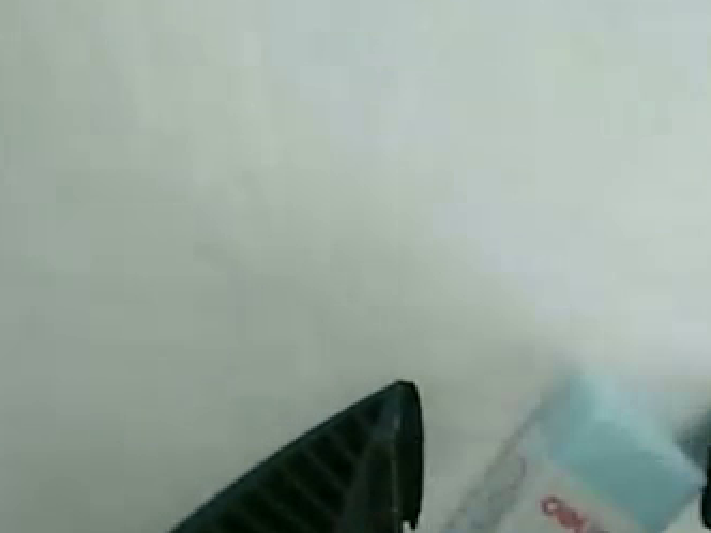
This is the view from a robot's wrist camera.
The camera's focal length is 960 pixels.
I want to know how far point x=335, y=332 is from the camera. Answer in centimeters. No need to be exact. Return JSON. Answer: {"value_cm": 14}
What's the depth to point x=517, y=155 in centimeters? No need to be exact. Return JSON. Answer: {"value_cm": 13}
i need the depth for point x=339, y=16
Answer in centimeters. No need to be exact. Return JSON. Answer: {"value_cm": 13}
